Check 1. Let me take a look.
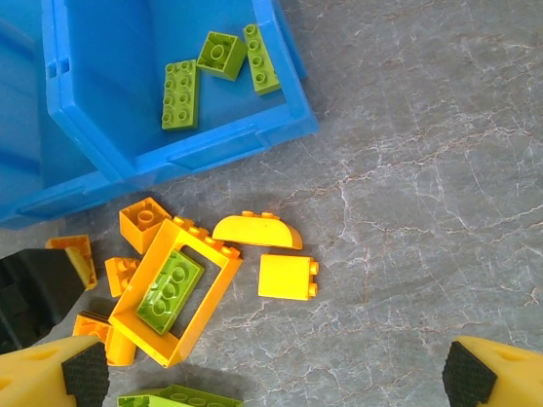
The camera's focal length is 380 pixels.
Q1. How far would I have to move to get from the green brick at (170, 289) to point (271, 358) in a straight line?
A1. 10.2 centimeters

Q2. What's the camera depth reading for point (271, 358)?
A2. 29.1 centimeters

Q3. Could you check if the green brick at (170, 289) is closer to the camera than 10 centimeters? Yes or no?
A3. No

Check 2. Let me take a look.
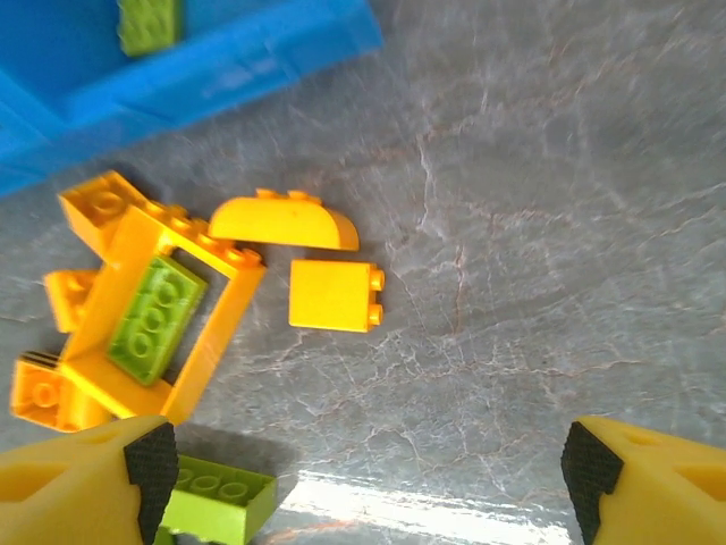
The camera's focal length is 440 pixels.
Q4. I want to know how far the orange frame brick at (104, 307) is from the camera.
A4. 22.8 centimeters

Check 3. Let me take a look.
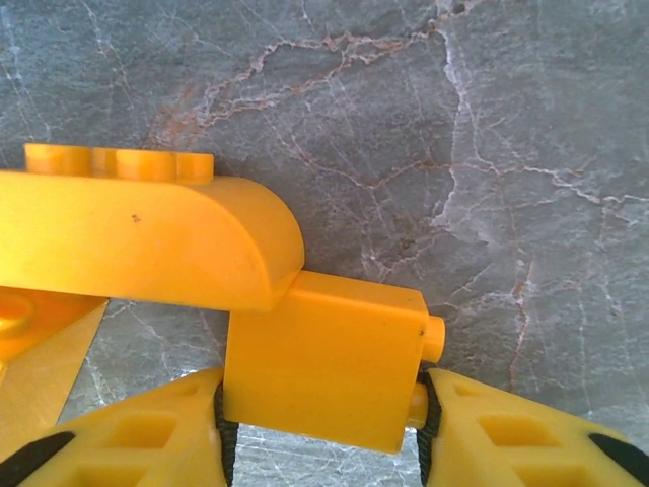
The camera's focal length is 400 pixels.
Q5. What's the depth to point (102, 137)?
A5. 9.1 centimeters

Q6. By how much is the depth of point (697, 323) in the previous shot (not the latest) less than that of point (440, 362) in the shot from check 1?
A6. 7.3 centimeters

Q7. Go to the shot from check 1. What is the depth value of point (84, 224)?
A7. 37.1 centimeters

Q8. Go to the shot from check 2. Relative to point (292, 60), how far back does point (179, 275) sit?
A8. 4.6 centimeters

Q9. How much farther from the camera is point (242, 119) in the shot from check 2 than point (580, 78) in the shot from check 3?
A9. 15.7 centimeters

